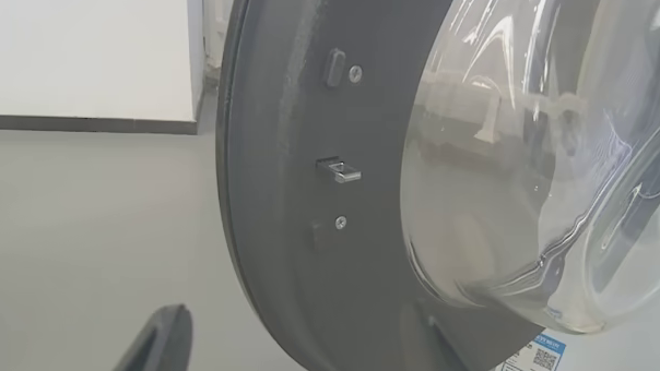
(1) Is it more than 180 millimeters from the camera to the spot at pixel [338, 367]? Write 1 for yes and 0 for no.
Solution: 1
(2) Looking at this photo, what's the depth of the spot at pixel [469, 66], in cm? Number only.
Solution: 26.6
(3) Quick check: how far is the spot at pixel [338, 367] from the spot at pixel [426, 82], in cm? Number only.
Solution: 16.7
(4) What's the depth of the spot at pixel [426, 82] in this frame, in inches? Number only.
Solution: 10.6
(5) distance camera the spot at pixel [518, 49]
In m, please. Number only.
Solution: 0.262
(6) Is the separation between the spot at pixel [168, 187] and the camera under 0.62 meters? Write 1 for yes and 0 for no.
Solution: 0
